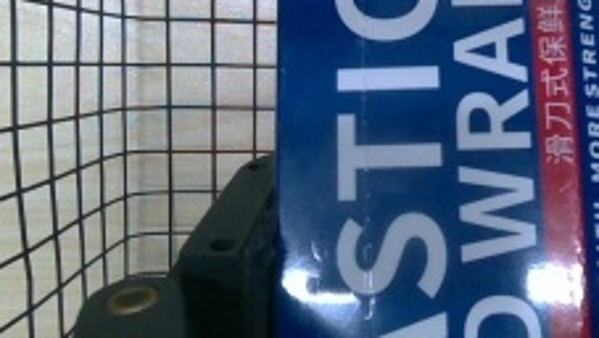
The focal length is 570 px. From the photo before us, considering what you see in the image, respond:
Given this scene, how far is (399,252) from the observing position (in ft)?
0.207

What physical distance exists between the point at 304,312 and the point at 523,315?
0.024 m

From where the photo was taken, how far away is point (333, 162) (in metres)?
0.065

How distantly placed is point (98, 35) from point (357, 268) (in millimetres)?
141

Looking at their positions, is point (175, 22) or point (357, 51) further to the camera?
point (175, 22)

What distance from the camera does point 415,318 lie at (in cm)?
6.2

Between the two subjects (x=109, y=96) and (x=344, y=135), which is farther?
(x=109, y=96)

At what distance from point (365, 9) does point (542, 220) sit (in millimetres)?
32

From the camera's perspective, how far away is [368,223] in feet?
0.210

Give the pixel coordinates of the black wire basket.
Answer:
[43, 104]

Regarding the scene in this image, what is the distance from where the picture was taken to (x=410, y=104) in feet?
0.212

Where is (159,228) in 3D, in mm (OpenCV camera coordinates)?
(-42, 18, 188)

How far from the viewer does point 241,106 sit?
0.592 feet

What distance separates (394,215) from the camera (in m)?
0.064

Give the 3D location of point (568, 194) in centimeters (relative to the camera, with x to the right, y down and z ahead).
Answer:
(3.0, 0.3, 6.1)

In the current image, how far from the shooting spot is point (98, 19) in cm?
17.8

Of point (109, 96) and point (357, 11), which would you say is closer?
point (357, 11)

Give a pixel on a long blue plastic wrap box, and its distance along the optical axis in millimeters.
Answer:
[452,104], 64 millimeters

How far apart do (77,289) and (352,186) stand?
0.498 feet
